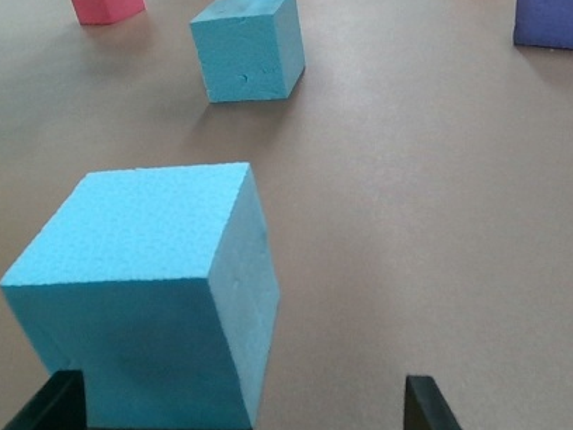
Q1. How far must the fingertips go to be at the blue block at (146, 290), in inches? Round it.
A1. That's about 2 in.

